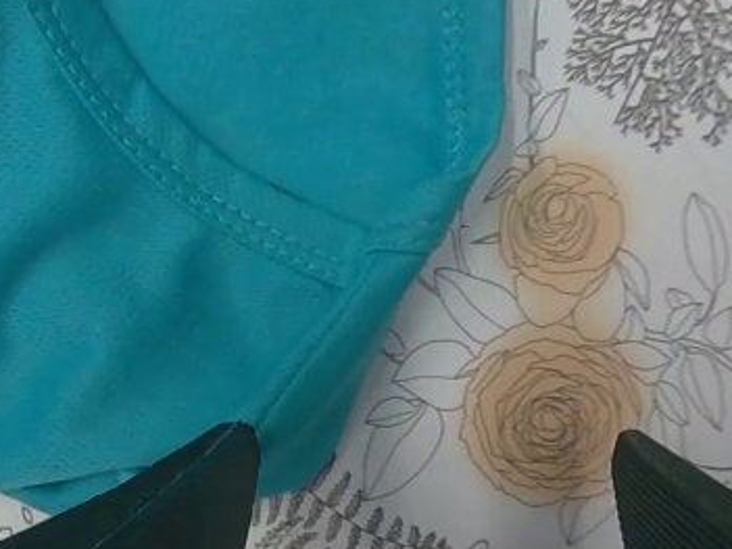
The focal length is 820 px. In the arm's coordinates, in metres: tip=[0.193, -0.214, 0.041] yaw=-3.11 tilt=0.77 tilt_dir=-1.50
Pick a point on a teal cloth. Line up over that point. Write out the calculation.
Teal cloth: at (144, 107)
Spot straight below the gripper: (436, 413)
Error right in the picture ≈ -0.060 m
Error up in the picture ≈ 0.065 m
Picture right, in the arm's axes = (cos(yaw), sin(yaw)) = (cos(-3.11), sin(-3.11)) = (-1.000, -0.032)
Picture up, in the arm's axes = (-sin(yaw), cos(yaw)) = (0.032, -1.000)
Move = error right * picture right + error up * picture up = -0.060 * (-1.000, -0.032) + 0.065 * (0.032, -1.000) = (0.062, -0.063) m
Goal = tip + move = (0.193, -0.214) + (0.062, -0.063) = (0.255, -0.277) m
Distance to move = sqrt(0.062^2 + (-0.063)^2) = 0.088 m
Lined up before the move (within 0.02 m)? 0.088 >= 0.02, so no
